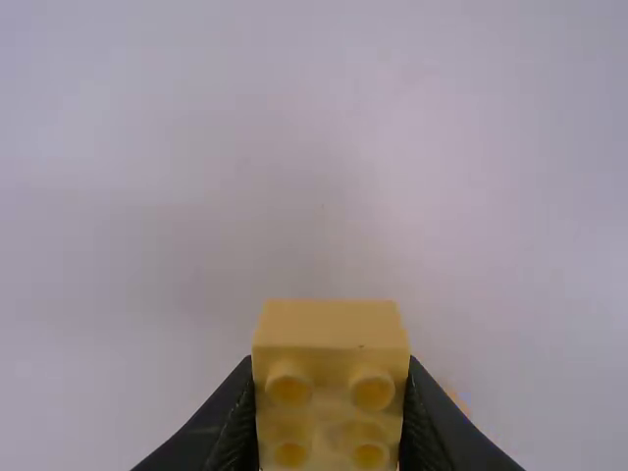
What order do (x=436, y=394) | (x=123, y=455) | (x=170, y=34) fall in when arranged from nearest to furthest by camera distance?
1. (x=436, y=394)
2. (x=170, y=34)
3. (x=123, y=455)

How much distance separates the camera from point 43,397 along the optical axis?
0.576ft

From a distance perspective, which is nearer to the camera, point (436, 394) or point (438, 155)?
point (436, 394)

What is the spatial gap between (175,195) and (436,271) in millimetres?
115

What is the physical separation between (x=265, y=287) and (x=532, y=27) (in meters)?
0.151

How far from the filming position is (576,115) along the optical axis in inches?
6.05

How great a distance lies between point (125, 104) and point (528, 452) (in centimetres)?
23.4

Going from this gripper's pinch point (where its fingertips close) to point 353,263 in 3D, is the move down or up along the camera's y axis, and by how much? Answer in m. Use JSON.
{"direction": "up", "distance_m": 0.024}

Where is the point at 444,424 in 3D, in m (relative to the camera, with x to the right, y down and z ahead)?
(0.020, 0.030, 0.061)

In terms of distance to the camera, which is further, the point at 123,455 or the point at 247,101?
the point at 123,455

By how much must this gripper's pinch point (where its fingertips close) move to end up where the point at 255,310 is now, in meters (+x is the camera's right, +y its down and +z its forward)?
(-0.030, -0.003, 0.073)

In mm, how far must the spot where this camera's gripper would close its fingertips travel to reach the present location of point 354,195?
85

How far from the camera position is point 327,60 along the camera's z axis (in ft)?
0.502

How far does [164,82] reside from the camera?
156 millimetres

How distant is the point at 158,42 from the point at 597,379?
0.236 m

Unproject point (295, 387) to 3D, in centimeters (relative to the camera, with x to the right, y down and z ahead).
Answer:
(-0.5, 3.0, 7.8)

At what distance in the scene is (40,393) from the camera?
6.91 inches

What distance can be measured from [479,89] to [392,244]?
72mm

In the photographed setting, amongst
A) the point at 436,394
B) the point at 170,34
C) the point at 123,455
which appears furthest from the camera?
the point at 123,455

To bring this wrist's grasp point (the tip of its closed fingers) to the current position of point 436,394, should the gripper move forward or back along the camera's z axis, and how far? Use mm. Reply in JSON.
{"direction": "back", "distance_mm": 23}

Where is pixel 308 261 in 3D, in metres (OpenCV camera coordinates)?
(-0.006, 0.009, 0.164)

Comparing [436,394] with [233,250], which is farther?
[233,250]

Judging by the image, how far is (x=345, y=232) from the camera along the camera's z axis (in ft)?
0.531

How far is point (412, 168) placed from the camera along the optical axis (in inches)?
6.22

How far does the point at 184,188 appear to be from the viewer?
161mm

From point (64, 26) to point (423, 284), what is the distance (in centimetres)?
18.2

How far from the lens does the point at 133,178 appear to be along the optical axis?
16.1 cm
